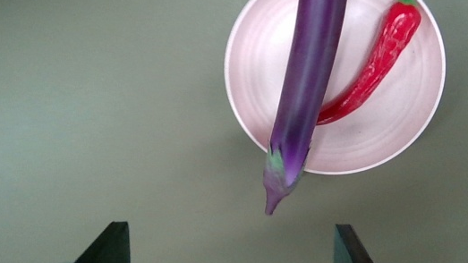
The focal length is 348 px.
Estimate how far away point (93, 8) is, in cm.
37.4
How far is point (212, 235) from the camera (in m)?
0.411
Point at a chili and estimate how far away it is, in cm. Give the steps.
Pixel: (378, 64)
Edge pixels: (335, 121), (413, 3)
Apparent size = sqrt((413 - 335)^2 + (121 - 3)^2) = 141 px
True size ≈ 12.5 cm
Depth = focal length * true size / apparent size = 348 * 12.5 / 141 = 30.9 cm
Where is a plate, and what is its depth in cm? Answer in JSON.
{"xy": [360, 150], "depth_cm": 34.0}
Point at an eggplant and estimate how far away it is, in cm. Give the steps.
Pixel: (311, 60)
Edge pixels: (285, 70), (328, 78)
Apparent size = sqrt((328 - 285)^2 + (78 - 70)^2) = 44 px
True size ≈ 3.6 cm
Depth = focal length * true size / apparent size = 348 * 3.6 / 44 = 28.5 cm
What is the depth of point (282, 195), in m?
0.333
